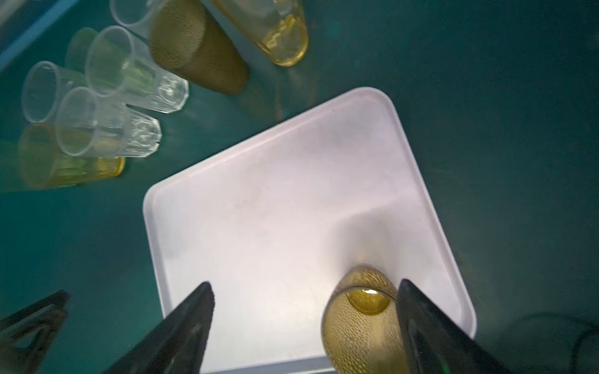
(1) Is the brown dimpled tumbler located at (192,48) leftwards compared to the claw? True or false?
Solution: True
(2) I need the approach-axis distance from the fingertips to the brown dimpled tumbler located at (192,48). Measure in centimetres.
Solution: 18.4 centimetres
